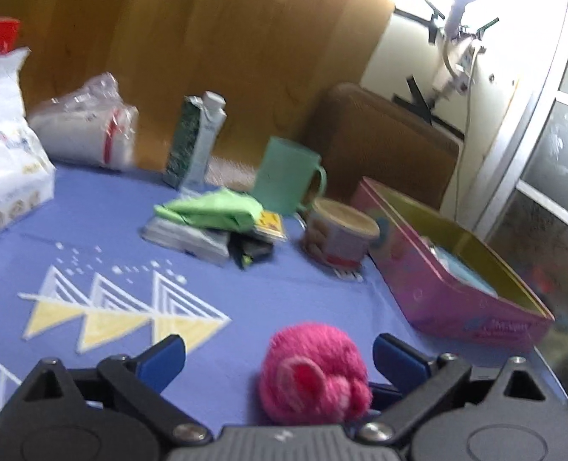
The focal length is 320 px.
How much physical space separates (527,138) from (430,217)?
0.386 metres

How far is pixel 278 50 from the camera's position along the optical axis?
0.451 m

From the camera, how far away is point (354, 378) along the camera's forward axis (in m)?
0.151

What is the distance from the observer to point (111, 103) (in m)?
0.365

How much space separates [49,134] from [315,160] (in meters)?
0.373

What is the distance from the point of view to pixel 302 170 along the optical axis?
0.445 m

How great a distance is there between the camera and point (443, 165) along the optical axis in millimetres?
616

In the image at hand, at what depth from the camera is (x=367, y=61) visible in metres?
0.493

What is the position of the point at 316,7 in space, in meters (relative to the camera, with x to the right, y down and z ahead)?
(0.053, -0.369, 0.423)

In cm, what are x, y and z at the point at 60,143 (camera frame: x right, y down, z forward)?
(-28.6, -12.1, 32.4)

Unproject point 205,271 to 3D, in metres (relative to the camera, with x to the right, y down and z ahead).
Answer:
(-0.066, 0.034, 0.261)

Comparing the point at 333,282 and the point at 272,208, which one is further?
the point at 272,208

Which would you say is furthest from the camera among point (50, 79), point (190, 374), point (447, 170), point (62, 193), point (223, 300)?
point (447, 170)

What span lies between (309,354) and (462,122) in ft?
2.252

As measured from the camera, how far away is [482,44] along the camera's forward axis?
0.445 meters

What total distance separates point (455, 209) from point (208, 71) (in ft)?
2.178

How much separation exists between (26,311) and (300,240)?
306 millimetres

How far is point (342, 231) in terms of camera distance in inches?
13.41

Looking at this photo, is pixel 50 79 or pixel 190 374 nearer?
pixel 190 374

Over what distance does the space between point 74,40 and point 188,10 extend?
0.600ft

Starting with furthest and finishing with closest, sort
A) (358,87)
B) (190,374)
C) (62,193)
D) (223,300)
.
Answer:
1. (358,87)
2. (62,193)
3. (223,300)
4. (190,374)

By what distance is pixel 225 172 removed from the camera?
1.672 feet
